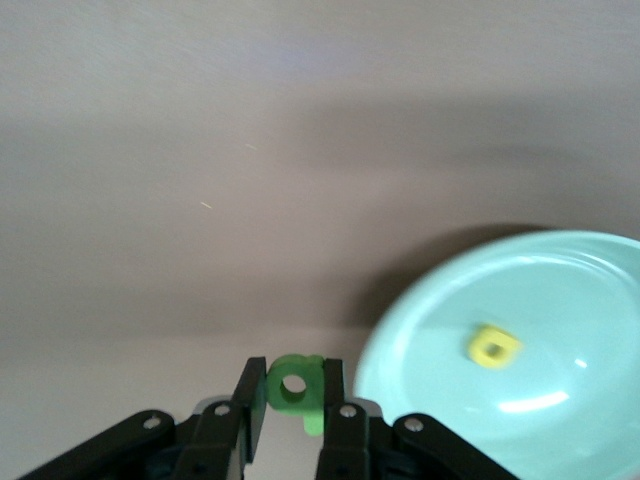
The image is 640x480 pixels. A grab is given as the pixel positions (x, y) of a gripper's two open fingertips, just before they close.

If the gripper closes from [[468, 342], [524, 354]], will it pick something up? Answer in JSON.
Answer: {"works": false, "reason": "slips"}

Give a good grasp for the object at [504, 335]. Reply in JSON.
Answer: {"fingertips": [[471, 376], [519, 315]]}

